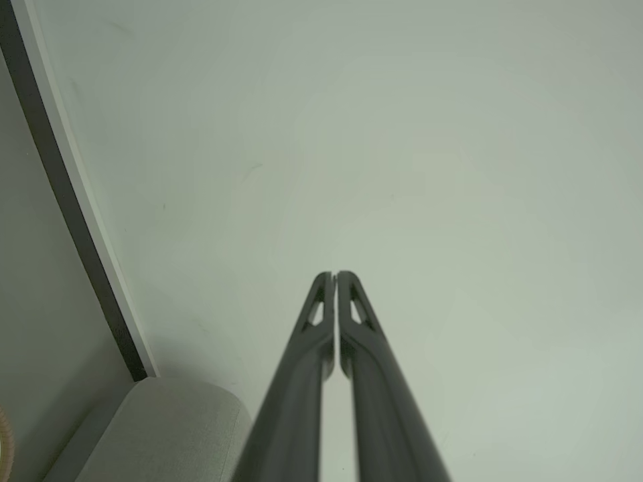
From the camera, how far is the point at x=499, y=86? approximately 0.501 meters
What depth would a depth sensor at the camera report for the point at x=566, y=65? approximately 0.483 meters
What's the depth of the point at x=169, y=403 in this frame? approximately 0.610 meters
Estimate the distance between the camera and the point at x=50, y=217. approximately 0.581 meters
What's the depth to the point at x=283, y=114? approximately 0.529 meters
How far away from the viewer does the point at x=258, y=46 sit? approximately 0.488 meters
